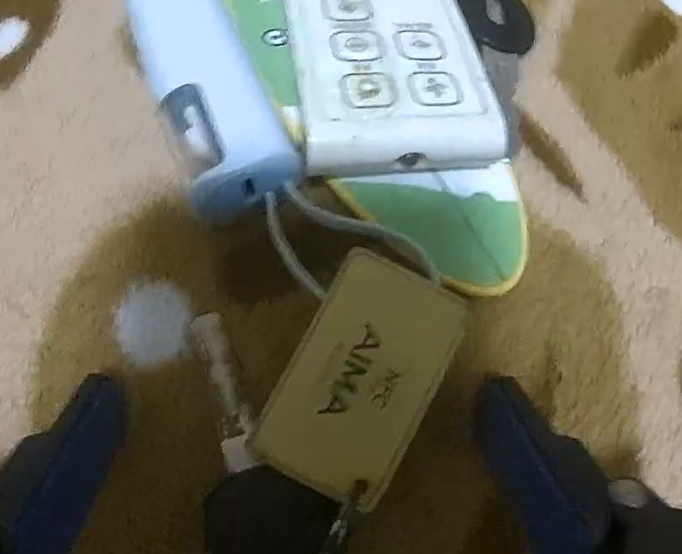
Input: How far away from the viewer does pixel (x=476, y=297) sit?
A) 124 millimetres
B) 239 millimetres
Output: A
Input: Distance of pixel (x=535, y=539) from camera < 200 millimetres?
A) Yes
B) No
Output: A
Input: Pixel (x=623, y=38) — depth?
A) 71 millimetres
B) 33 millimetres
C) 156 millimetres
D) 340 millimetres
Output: C
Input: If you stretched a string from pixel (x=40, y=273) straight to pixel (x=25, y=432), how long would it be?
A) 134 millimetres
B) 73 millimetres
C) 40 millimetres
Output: C
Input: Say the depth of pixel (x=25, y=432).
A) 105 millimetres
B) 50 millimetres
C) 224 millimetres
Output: A
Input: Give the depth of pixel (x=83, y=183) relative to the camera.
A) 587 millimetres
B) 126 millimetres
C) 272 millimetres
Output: B
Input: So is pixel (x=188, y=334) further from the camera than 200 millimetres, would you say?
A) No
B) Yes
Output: A
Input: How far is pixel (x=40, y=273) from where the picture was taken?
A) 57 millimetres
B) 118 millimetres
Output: B
